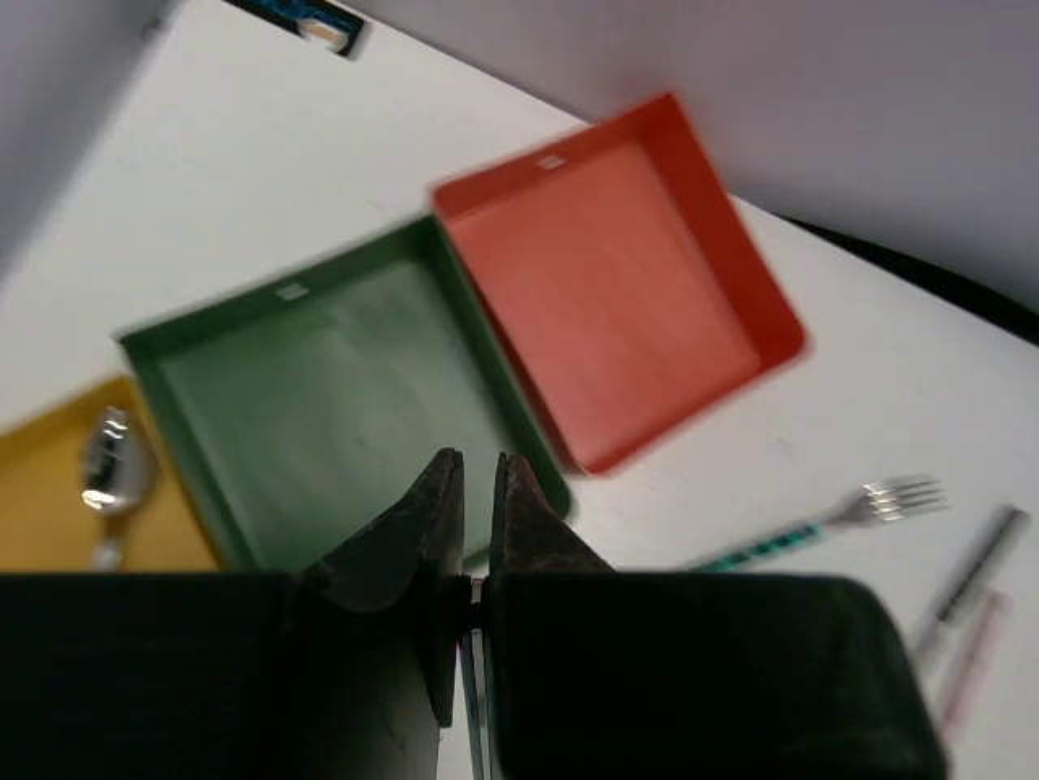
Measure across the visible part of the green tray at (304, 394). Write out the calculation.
Actual size ≈ 18.8 cm
Opposite edges: (191, 493), (503, 355)
Size in pixels = √((503 - 191)² + (493 - 355)²) = 341 px
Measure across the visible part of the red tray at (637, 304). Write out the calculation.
Actual size ≈ 20.5 cm
Opposite edges: (548, 145), (694, 411)
Size in pixels = √((694 - 548)² + (411 - 145)²) = 303 px
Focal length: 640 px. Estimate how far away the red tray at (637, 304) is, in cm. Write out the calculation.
Distance = focal length · actual size / size in pixels = 640 · 20.5 / 303 = 43.3 cm
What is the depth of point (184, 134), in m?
0.406
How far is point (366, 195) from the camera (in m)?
0.425
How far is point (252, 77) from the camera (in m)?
0.421
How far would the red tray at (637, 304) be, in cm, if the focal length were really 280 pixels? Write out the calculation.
Distance = focal length · actual size / size in pixels = 280 · 20.5 / 303 = 18.9 cm
